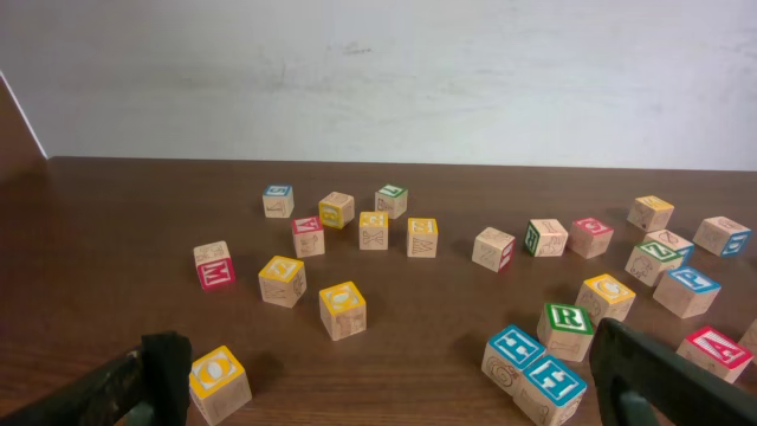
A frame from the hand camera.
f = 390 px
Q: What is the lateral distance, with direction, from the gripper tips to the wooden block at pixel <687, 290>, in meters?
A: Best guess: 0.269m right.
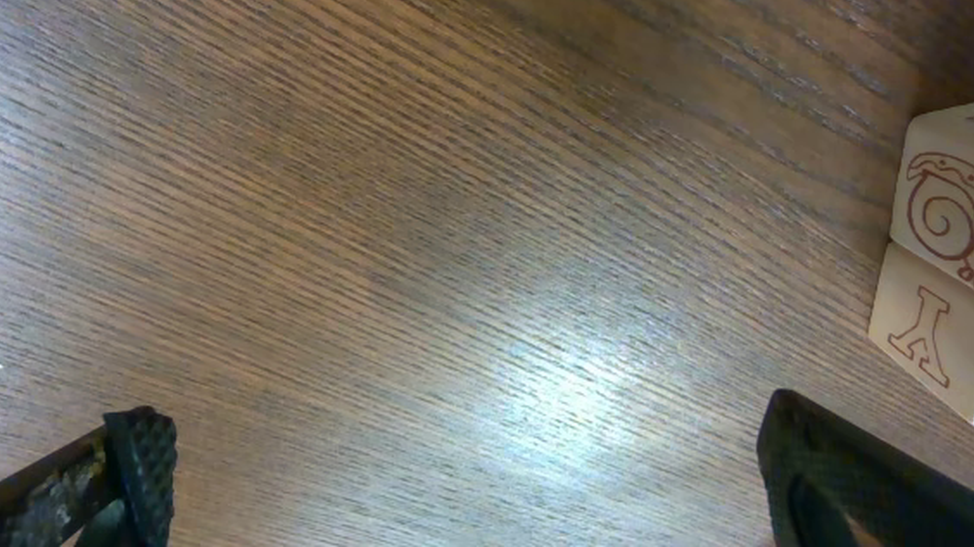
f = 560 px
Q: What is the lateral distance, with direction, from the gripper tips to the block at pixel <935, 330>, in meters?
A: Best guess: 0.106m right.
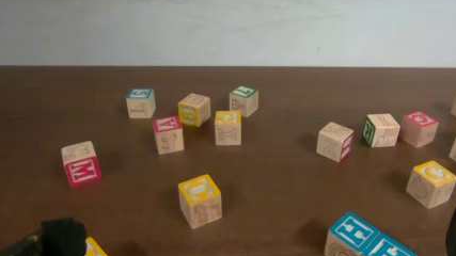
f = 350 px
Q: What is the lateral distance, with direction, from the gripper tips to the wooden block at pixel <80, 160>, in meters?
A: Best guess: 0.177m left.
